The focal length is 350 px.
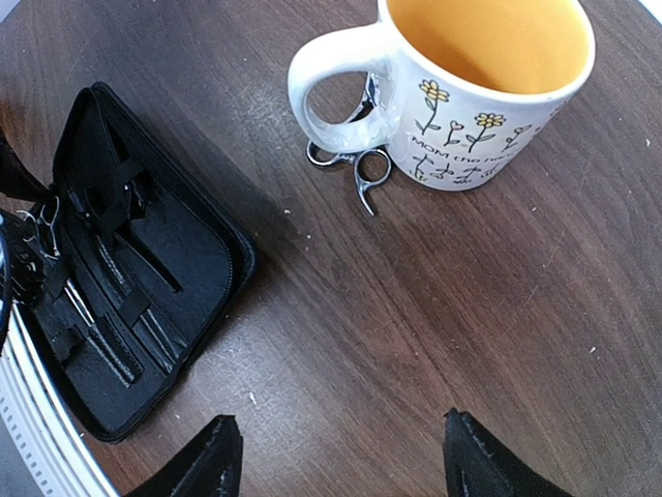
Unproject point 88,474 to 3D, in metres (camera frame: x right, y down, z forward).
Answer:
(-0.229, 0.211, 0.219)

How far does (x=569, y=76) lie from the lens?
0.106 meters

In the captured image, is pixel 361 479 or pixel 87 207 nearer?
pixel 361 479

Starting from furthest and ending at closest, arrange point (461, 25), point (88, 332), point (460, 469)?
point (88, 332) > point (461, 25) > point (460, 469)

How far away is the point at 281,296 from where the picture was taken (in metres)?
0.217

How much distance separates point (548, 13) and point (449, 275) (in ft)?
0.510

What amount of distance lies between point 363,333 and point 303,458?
95mm

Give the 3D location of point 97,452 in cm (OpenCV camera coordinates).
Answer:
(-20.9, 18.0, 22.0)

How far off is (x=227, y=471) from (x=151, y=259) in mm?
180

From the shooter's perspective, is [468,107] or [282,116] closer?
[468,107]

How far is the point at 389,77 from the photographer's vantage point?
0.127 metres

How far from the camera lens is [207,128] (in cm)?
23.7

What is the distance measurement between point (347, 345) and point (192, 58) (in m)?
0.255

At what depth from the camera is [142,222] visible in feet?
0.744

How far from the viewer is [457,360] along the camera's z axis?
0.656 feet

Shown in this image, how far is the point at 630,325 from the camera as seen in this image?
18.6 centimetres

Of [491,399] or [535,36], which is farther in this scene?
[491,399]

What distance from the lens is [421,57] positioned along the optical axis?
101 millimetres

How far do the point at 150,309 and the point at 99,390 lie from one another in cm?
8.8

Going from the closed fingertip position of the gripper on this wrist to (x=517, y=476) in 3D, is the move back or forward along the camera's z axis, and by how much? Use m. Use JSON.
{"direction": "back", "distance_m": 0.037}

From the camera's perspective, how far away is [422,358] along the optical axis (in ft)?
0.665

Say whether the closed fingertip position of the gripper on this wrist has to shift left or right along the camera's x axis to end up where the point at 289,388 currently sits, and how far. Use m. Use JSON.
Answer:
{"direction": "left", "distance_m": 0.032}

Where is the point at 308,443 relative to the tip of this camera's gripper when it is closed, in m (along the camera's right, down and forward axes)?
(-0.020, 0.074, 0.112)

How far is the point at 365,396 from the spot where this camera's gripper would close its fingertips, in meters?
0.120

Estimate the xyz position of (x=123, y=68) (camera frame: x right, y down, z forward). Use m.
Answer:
(-0.199, -0.166, 0.258)

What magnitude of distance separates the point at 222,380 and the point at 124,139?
0.630 feet

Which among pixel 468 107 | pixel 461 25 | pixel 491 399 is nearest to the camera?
pixel 468 107
